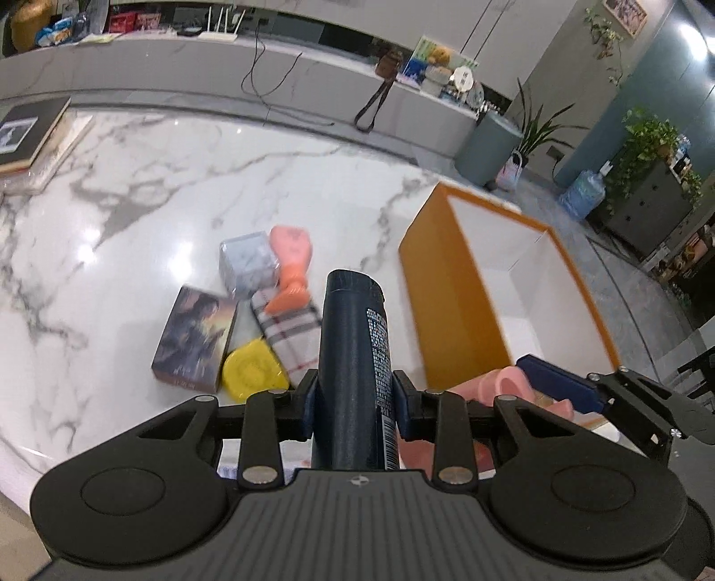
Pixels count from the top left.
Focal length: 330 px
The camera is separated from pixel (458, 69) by 143.1 cm.
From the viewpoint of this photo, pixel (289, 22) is 121.0 cm away.
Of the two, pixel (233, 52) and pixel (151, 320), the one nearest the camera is pixel (151, 320).
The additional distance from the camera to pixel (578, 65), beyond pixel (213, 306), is 112.7 cm.
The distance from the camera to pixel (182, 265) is 29.8 cm.
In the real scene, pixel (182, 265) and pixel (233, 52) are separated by 144.2 cm, point to point.
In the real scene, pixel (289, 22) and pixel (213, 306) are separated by 168.1 cm, point to point.
